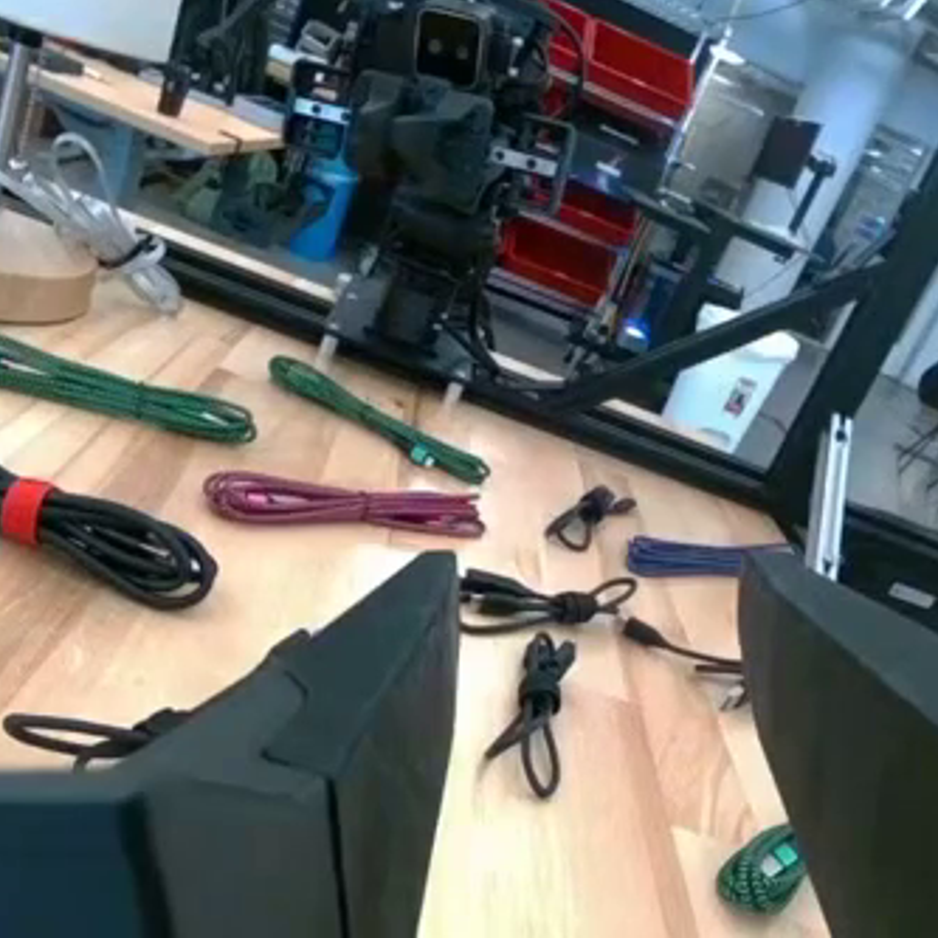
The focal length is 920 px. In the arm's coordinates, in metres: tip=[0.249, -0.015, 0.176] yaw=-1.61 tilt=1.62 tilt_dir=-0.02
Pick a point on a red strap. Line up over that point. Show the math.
Red strap: at (23, 499)
Going straight down, the gripper lands: below the picture
Error right in the picture ≈ -0.164 m
Error up in the picture ≈ 0.243 m
Picture right, in the arm's axes = (cos(yaw), sin(yaw)) = (cos(-1.61), sin(-1.61)) = (-0.039, -0.999)
Picture up, in the arm's axes = (-sin(yaw), cos(yaw)) = (0.999, -0.039)
Move = error right * picture right + error up * picture up = -0.164 * (-0.039, -0.999) + 0.243 * (0.999, -0.039) = (0.249, 0.154) m
Target = tip + move = (0.249, -0.015) + (0.249, 0.154) = (0.498, 0.139) m
Length of the move = sqrt(0.249^2 + 0.154^2) = 0.293 m
Lined up to begin with (within 0.02 m)? 0.293 >= 0.02, so no
